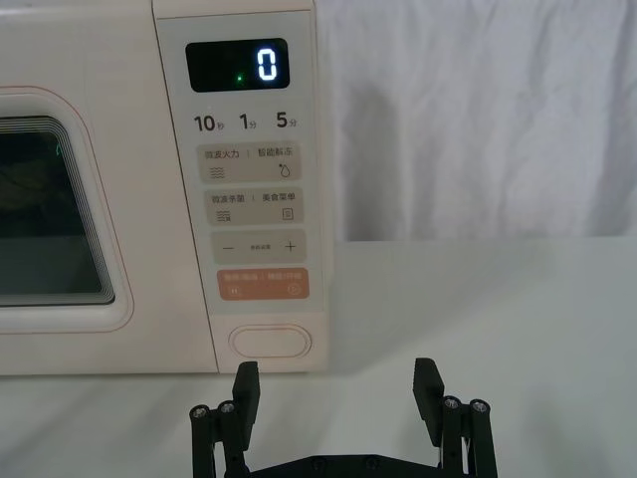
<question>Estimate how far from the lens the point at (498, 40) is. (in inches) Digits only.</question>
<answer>19</answer>
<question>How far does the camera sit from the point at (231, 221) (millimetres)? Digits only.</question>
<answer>236</answer>
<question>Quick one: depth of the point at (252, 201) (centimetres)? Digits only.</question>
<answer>23</answer>
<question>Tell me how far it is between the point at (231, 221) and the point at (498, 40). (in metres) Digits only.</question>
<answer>0.45</answer>
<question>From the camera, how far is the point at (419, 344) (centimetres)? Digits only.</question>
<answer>33</answer>
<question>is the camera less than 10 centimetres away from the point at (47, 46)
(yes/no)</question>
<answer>no</answer>
